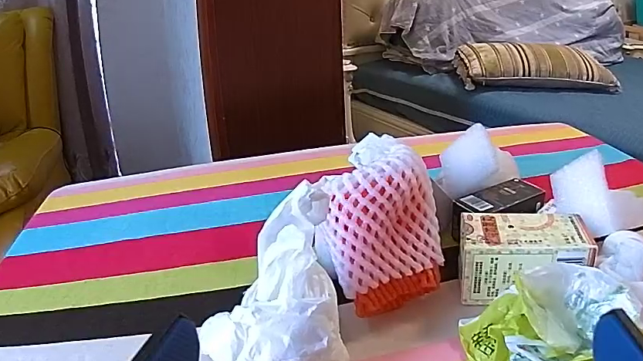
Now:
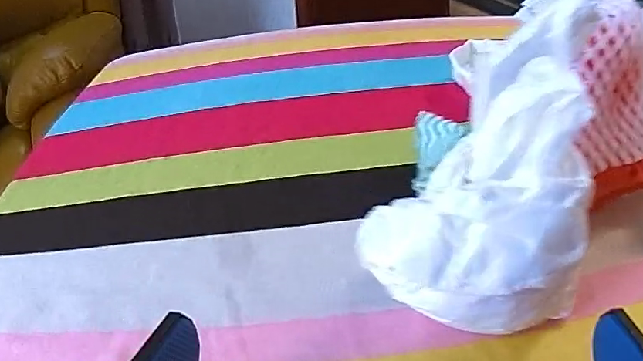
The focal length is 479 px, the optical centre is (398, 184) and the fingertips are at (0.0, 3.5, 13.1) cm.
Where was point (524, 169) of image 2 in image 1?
[282, 294]
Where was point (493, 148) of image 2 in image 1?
[265, 281]
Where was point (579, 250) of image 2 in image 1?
[325, 341]
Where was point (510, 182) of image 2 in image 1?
[274, 302]
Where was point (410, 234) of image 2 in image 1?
[221, 334]
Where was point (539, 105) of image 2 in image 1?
[285, 256]
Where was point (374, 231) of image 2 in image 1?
[205, 332]
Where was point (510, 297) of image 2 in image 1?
out of view
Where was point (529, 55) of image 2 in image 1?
[282, 224]
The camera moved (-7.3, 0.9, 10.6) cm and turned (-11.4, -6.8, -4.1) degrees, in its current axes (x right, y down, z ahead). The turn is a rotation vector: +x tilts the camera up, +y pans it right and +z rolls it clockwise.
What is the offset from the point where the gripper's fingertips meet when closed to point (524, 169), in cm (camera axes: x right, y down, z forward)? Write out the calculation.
In image 1: (282, 294)
Lens distortion: small
Corrected for the turn = (282, 294) rotated by (11.4, 6.8, 4.1) degrees = (339, 189)
Shift in x = 339 − 524 = -185 px
Pixels from centre = 339 − 398 = -59 px
Depth = (focal length × move right − pixels from centre × move ahead) / shift = (479 × (-7.3) − (-59) × 10.6) / (-185) = (-3496.7 − (-625.4)) / (-185) = -2871.3 / (-185) = 15.5 cm
Right of the camera = (x − centre x) × depth / focal length = (524 − 398) × 15.5 / 479 = 4.1 cm
Down from the camera = (y − centre y) × depth / focal length = (169 − 184) × 15.5 / 479 = -0.5 cm
Offset = (right, down, depth) − fingertips = (4.1, -0.5, 15.5) − (0.0, 3.5, 13.1) = (4.1, -4.0, 2.4) cm
If I closed now, would that point be between the fingertips? no
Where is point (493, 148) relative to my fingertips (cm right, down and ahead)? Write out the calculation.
In image 1: (265, 281)
Lens distortion: small
Corrected for the turn = (265, 281) rotated by (11.4, 6.8, 4.1) degrees = (324, 176)
Shift in x = 324 − 493 = -169 px
Pixels from centre = 324 − 398 = -74 px
Depth = (focal length × move right − pixels from centre × move ahead) / shift = (479 × (-7.3) − (-74) × 10.6) / (-169) = (-3496.7 − (-784.4)) / (-169) = -2712.3 / (-169) = 16.0 cm
Right of the camera = (x − centre x) × depth / focal length = (493 − 398) × 16.0 / 479 = 3.2 cm
Down from the camera = (y − centre y) × depth / focal length = (148 − 184) × 16.0 / 479 = -1.2 cm
Offset = (right, down, depth) − fingertips = (3.2, -1.2, 16.0) − (0.0, 3.5, 13.1) = (3.2, -4.7, 2.9) cm
If I closed now, would that point be between the fingertips? no
